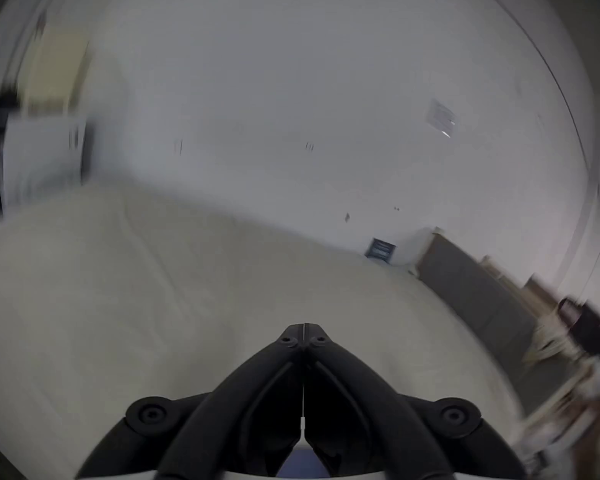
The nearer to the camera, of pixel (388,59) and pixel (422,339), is pixel (422,339).
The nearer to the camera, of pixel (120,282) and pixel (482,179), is pixel (120,282).
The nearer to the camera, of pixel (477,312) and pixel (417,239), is pixel (477,312).
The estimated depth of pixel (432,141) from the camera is 1044 mm.
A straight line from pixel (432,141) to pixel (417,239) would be 633 mm long.
